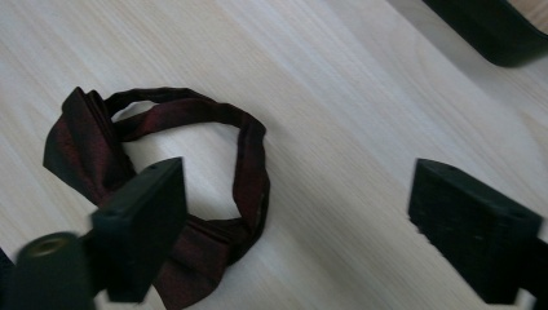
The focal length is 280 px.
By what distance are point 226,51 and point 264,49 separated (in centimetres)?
2.1

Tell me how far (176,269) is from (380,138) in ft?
0.397

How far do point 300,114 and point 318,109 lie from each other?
10mm

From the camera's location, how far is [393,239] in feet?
0.470

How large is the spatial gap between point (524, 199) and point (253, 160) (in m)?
0.136

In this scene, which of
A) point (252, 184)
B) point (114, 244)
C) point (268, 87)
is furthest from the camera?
point (268, 87)

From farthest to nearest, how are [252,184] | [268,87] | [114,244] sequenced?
1. [268,87]
2. [252,184]
3. [114,244]

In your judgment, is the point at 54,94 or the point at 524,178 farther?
the point at 54,94

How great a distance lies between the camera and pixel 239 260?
0.487 ft

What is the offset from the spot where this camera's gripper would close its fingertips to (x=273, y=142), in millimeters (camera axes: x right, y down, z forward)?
(-9, -13, 40)

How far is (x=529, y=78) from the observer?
0.144 meters

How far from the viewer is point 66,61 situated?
0.550ft

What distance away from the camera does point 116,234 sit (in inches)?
2.38

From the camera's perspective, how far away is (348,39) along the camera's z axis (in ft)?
0.504

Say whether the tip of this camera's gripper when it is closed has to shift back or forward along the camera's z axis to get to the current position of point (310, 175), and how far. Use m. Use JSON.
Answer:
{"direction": "forward", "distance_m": 0.037}

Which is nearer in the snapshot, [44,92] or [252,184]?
[252,184]

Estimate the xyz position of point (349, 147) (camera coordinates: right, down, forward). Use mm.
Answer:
(40, -4, 149)

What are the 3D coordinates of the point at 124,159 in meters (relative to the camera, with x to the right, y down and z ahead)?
(-0.078, 0.003, 0.146)

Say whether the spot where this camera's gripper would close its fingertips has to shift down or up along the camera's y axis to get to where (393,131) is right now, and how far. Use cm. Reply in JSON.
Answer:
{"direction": "up", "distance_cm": 1.9}

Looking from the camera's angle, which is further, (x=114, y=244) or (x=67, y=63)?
(x=67, y=63)

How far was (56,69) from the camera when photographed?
0.168 meters

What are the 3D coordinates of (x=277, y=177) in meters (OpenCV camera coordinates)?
(0.002, 0.012, 0.151)

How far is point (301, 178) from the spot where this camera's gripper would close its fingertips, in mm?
38

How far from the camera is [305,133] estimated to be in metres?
0.151

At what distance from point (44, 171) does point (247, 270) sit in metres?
0.132

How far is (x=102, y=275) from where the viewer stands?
0.204 ft

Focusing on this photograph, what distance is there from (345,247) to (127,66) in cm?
16.0
